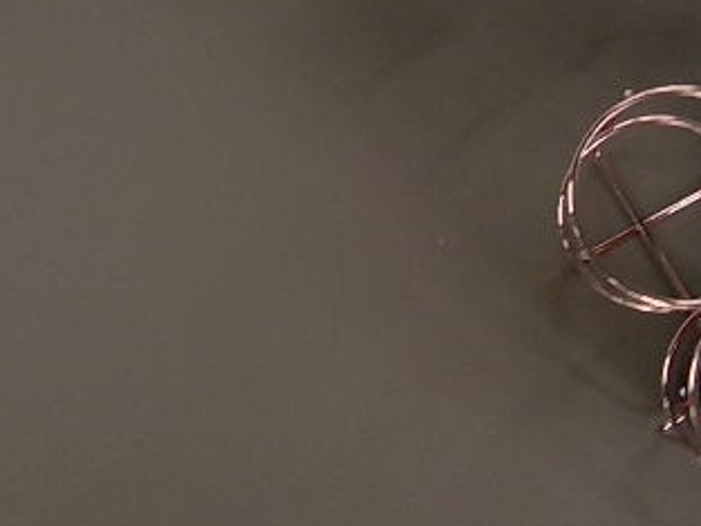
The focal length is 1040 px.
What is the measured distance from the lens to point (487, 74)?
20.78 inches

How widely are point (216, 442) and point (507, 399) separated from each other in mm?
145

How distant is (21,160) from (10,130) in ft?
0.056

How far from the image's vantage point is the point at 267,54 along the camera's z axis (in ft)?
1.785

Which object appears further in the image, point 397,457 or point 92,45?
point 92,45

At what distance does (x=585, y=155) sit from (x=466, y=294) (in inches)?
3.63

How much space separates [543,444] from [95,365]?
0.743ft

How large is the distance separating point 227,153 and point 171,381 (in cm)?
11.9

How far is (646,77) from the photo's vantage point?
51.7cm

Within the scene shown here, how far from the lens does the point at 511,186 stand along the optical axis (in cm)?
52.1

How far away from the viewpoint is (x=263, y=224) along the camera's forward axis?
53.5 centimetres

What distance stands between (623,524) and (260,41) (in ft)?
0.996

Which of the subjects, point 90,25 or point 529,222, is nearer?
point 529,222

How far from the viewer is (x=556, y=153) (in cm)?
51.9

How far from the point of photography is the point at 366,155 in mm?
532

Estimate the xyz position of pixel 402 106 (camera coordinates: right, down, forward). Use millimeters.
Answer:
(26, -81, 532)

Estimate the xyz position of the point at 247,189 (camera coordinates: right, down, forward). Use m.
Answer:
(-0.052, -0.038, 0.538)

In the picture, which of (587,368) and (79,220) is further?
(79,220)

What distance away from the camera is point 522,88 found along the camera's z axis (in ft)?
1.722

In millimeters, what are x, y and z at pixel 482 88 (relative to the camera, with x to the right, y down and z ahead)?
(68, -90, 528)

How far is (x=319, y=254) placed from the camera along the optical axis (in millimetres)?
530
